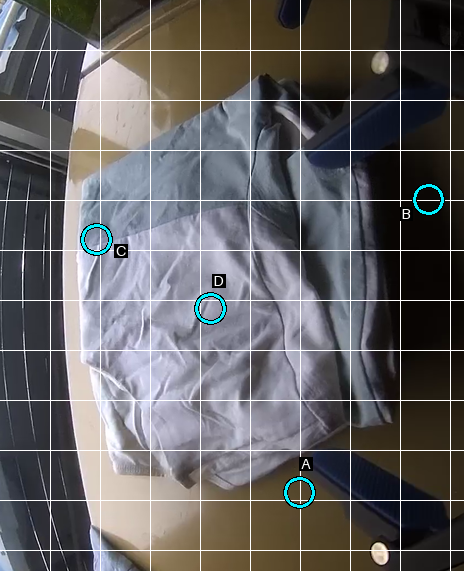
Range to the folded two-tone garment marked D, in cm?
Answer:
19.5
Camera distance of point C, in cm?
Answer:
24.0
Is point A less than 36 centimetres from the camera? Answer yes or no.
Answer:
yes
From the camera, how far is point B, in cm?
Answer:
16.0
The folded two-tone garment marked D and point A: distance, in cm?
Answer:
12.8
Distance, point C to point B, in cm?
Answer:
22.6
